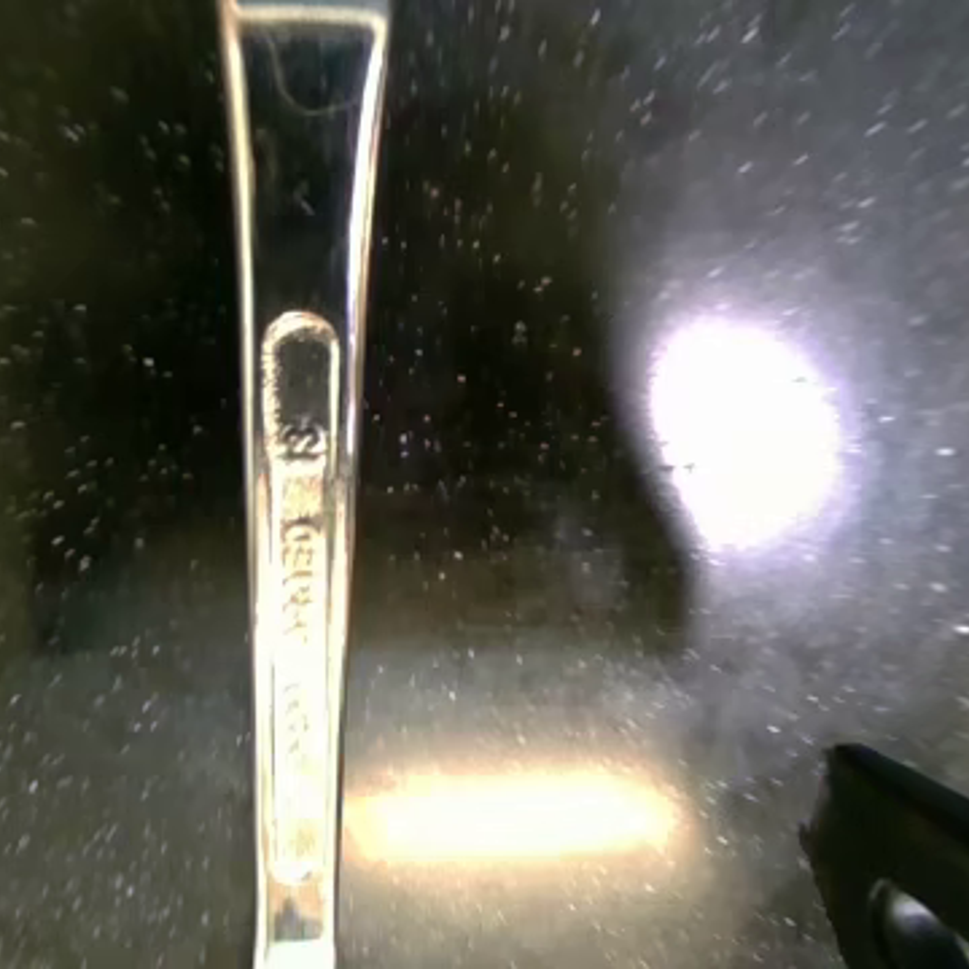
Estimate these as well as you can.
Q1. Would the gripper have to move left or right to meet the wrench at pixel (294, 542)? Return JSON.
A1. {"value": "left"}

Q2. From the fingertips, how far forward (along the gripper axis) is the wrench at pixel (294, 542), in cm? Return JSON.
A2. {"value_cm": 2}

